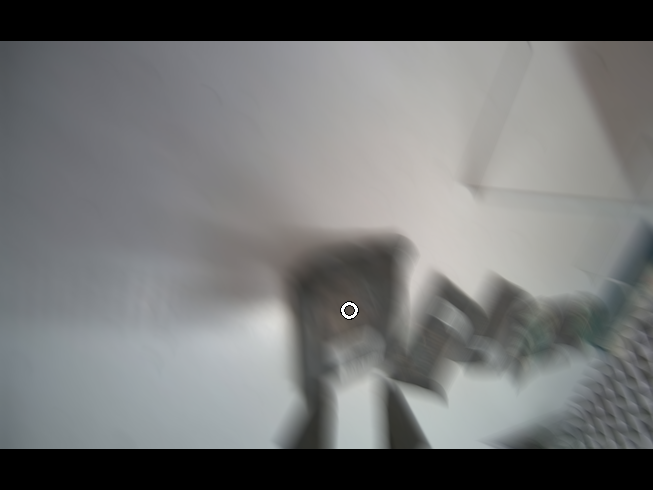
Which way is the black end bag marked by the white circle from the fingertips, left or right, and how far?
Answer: Right by 5 millimetres.
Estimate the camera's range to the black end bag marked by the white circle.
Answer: Approximately 148 millimetres.
